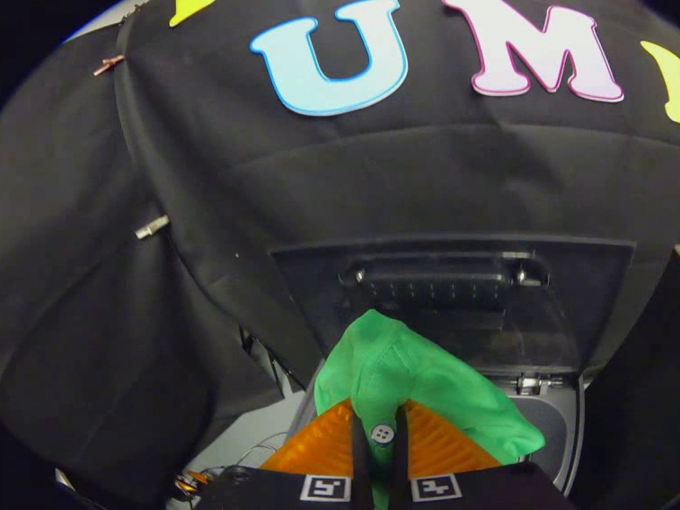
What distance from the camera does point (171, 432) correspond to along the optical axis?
88.5cm

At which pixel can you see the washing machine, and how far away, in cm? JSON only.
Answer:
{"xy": [560, 423], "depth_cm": 21.2}

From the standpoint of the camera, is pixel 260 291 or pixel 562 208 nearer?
pixel 562 208

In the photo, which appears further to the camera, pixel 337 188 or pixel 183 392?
pixel 183 392

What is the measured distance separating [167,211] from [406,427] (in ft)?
3.130

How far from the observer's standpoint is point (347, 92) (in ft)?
1.741

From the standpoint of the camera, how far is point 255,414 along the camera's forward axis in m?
1.231

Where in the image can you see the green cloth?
[412,382]

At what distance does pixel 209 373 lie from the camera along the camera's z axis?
1.095m

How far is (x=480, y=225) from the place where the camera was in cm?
61.4

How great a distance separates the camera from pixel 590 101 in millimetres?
355

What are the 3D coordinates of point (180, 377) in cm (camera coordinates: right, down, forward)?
(-65.6, 52.6, 94.5)

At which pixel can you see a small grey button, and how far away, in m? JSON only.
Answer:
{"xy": [384, 434], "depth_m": 0.096}

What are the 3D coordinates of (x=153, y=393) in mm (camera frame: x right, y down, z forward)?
(-744, 568, 832)

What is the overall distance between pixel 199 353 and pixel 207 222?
1.982 feet

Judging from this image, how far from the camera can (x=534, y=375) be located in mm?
276

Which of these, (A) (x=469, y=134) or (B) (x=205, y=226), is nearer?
(A) (x=469, y=134)

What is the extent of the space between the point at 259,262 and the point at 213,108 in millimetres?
539

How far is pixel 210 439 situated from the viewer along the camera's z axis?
43.14 inches

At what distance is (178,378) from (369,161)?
1099mm
